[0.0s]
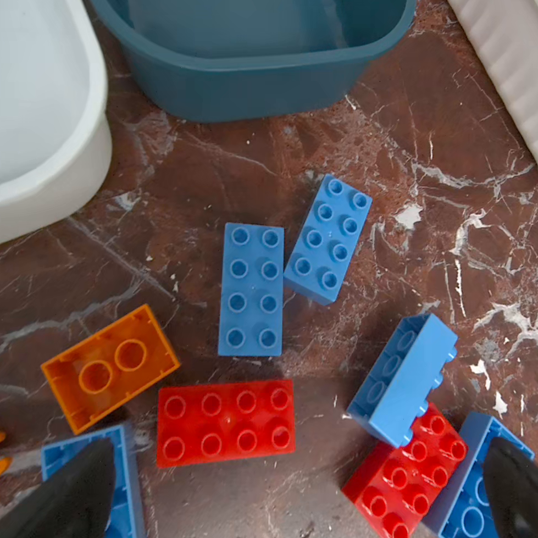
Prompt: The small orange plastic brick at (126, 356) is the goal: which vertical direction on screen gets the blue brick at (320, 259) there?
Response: down

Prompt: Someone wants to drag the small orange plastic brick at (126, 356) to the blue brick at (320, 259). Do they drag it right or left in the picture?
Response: right

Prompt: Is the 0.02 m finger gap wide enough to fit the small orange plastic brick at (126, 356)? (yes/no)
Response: no

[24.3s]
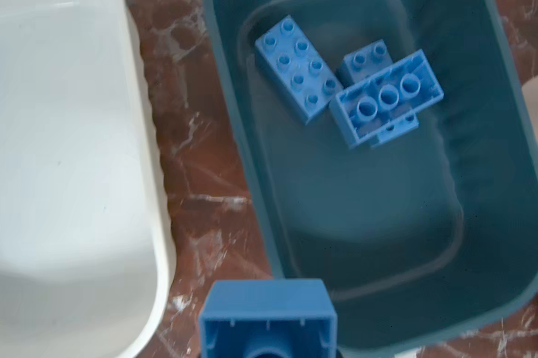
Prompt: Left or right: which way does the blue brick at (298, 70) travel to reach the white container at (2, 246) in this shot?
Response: left

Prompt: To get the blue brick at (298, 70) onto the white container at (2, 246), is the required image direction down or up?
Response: down

